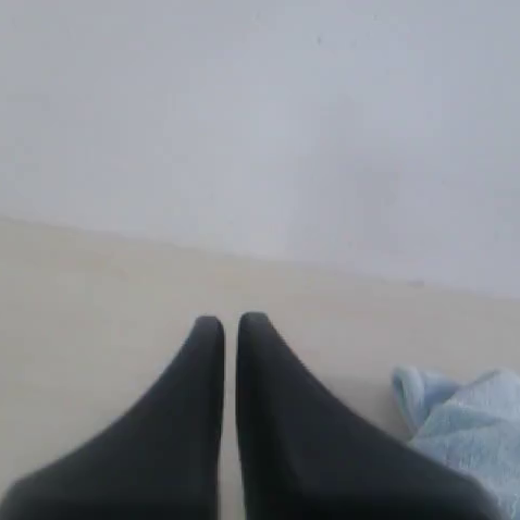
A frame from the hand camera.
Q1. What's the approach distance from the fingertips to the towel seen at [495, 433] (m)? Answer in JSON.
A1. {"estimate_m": 0.197}

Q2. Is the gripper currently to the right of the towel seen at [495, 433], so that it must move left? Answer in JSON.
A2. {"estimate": false}

